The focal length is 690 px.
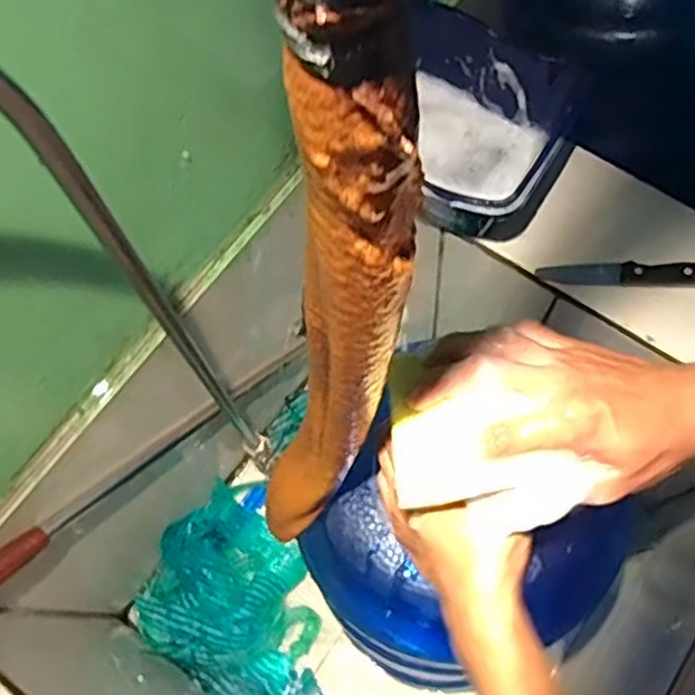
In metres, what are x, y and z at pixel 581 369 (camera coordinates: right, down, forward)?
(0.128, 0.012, 0.369)

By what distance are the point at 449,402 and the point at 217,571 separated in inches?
21.57

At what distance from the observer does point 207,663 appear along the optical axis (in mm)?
797

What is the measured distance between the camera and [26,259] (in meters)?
0.439

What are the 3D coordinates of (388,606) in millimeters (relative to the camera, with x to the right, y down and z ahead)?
(28, 178, 469)

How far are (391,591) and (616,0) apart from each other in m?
0.563

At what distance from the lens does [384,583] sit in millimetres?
463

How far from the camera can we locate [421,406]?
379mm

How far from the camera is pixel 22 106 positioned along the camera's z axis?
258 mm

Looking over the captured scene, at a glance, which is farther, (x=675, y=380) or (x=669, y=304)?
(x=669, y=304)

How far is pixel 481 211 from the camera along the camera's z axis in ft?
1.708

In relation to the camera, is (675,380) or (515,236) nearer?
(675,380)

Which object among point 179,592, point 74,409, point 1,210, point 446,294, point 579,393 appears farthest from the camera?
point 446,294

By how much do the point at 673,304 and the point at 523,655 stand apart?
0.329 metres

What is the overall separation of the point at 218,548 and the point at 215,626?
9.0 centimetres

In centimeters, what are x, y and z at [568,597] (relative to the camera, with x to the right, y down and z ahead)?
(19.5, 22.1, 59.2)

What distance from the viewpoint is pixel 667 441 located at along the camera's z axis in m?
0.356

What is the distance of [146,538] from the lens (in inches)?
33.34

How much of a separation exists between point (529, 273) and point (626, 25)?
26.3 centimetres

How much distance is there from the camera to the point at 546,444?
13.81 inches

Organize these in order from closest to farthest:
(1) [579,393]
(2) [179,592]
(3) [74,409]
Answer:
(1) [579,393], (3) [74,409], (2) [179,592]

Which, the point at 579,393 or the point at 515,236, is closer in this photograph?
the point at 579,393

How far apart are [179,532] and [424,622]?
0.448m
